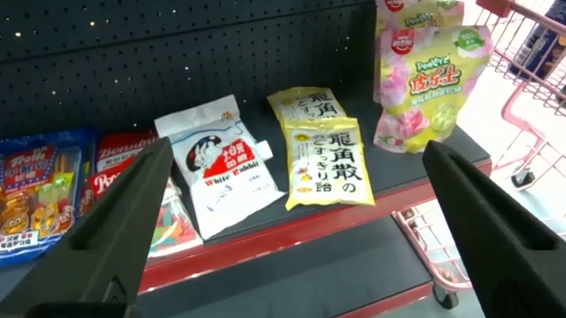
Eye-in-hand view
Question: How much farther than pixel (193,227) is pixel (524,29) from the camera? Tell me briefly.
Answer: Approximately 82 mm.

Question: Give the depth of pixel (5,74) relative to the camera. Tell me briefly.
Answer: Maybe 474 mm.

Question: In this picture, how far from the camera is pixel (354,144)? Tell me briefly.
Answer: Pixel (354,144) sits about 554 mm away.

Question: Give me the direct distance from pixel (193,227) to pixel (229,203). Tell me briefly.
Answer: About 61 mm.

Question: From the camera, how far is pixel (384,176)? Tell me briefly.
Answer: Maybe 539 mm.

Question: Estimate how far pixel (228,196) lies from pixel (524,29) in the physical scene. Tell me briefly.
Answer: About 549 mm, straight-line.

